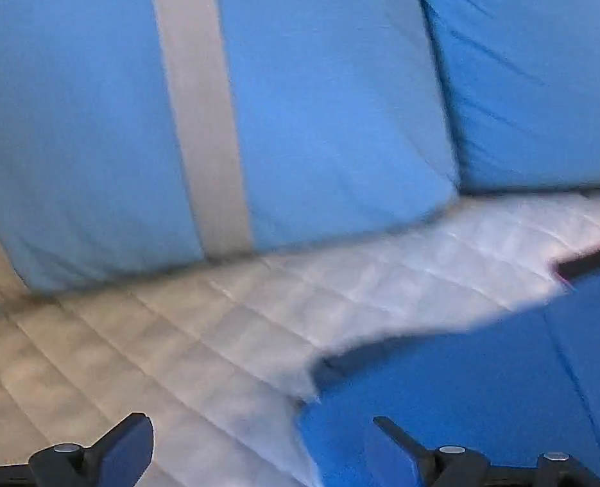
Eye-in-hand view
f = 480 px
**Question:** How far back from the lens is point (445,81) in inches? Digits only.
**Answer:** 15.0

**Question:** Guess how far point (187,16) is from the lens. I need it in inches. Digits only.
**Answer:** 12.2

**Question:** From point (79,128), how far is point (15,56) in inches? Digits only.
**Answer:** 3.2

